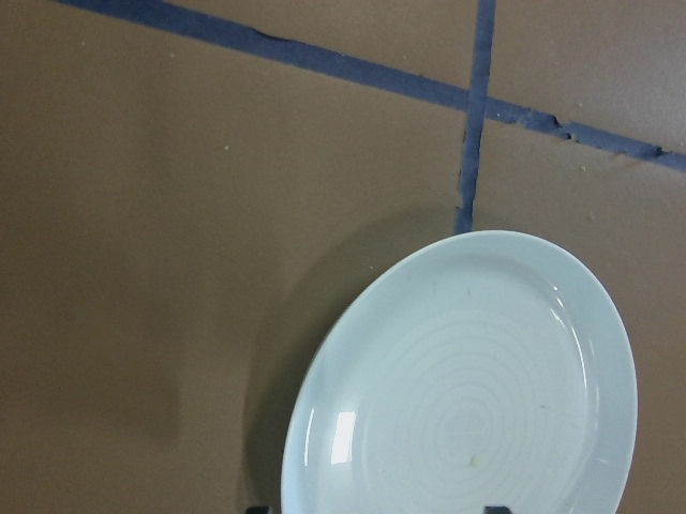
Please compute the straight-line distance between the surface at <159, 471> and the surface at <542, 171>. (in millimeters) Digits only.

212

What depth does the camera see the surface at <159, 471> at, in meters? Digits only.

0.177

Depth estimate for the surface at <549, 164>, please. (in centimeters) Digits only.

24.4

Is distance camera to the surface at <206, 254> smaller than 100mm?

Nope.

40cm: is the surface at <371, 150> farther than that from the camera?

Nope.

